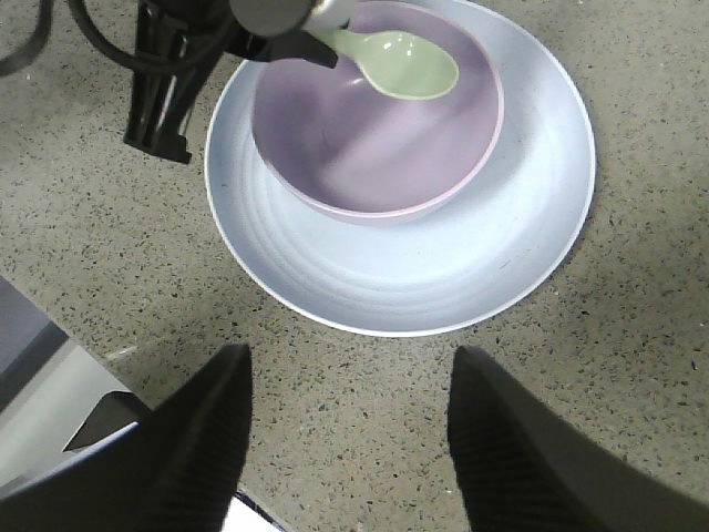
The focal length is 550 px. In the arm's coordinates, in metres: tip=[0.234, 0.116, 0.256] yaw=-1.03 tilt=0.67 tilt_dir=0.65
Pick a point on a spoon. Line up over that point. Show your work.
Spoon: pixel (407, 67)
Going straight down, the gripper lands at: (374, 401)
Error right in the image ≈ 0.017 m
Error up in the image ≈ 0.165 m
Image right, in the arm's axes = (cos(yaw), sin(yaw)) = (cos(-1.03), sin(-1.03)) = (0.515, -0.857)
Image up, in the arm's axes = (-sin(yaw), cos(yaw)) = (0.857, 0.515)
Move = error right × image right + error up × image up = 0.017 × (0.515, -0.857) + 0.165 × (0.857, 0.515) = (0.150, 0.070) m
Target = tip + move = (0.234, 0.116) + (0.150, 0.070) = (0.384, 0.186) m
Distance to move = √(0.150² + 0.070²) = 0.166 m
Lined up to begin with (within 0.02 m)? 0.166 ≥ 0.02, so no
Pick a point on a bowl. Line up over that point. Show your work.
Bowl: pixel (370, 157)
Going straight down, the gripper lands at: (374, 401)
Error right in the image ≈ -0.003 m
Error up in the image ≈ 0.146 m
Image right, in the arm's axes = (cos(yaw), sin(yaw)) = (cos(-1.03), sin(-1.03)) = (0.515, -0.857)
Image up, in the arm's axes = (-sin(yaw), cos(yaw)) = (0.857, 0.515)
Move = error right × image right + error up × image up = -0.003 × (0.515, -0.857) + 0.146 × (0.857, 0.515) = (0.124, 0.078) m
Target = tip + move = (0.234, 0.116) + (0.124, 0.078) = (0.358, 0.194) m
Distance to move = √(0.124² + 0.078²) = 0.146 m
Lined up to begin with (within 0.02 m)? 0.146 ≥ 0.02, so no
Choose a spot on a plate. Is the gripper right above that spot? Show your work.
Plate: pixel (441, 272)
Going straight down, the gripper lands at: (374, 401)
Error right in the image ≈ 0.038 m
Error up in the image ≈ 0.073 m
Image right, in the arm's axes = (cos(yaw), sin(yaw)) = (cos(-1.03), sin(-1.03)) = (0.515, -0.857)
Image up, in the arm's axes = (-sin(yaw), cos(yaw)) = (0.857, 0.515)
Move = error right × image right + error up × image up = 0.038 × (0.515, -0.857) + 0.073 × (0.857, 0.515) = (0.082, 0.005) m
Target = tip + move = (0.234, 0.116) + (0.082, 0.005) = (0.316, 0.121) m
Distance to move = √(0.082² + 0.005²) = 0.082 m
Lined up (within 0.02 m)? 0.082 ≥ 0.02, so no
